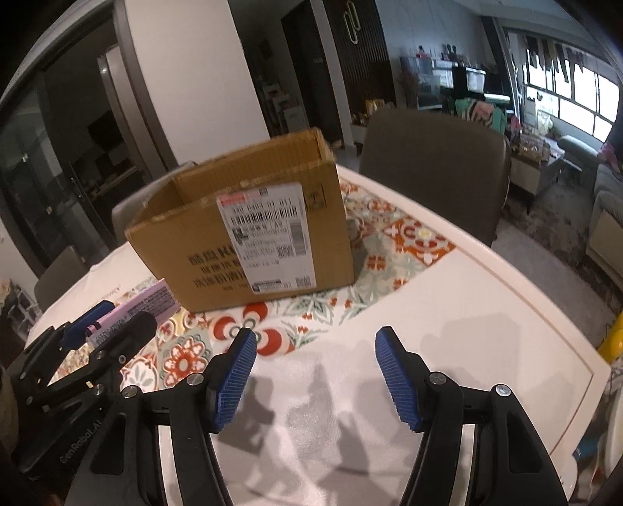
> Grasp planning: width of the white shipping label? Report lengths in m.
0.072m
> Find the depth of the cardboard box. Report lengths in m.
0.222m
